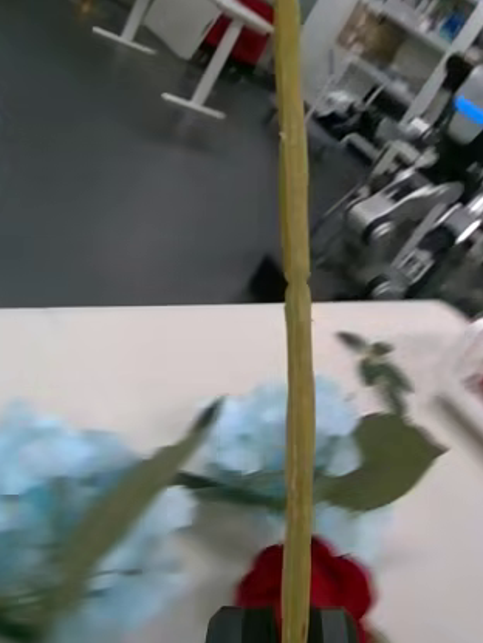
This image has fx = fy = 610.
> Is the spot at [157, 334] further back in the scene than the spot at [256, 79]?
No.
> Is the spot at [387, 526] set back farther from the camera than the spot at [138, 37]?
No.
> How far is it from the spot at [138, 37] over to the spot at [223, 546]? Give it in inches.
About 227.5 inches.
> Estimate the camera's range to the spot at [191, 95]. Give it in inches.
About 193.5 inches.
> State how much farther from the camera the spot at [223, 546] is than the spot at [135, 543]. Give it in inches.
About 4.2 inches.
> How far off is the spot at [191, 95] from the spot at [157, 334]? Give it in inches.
About 184.8 inches.
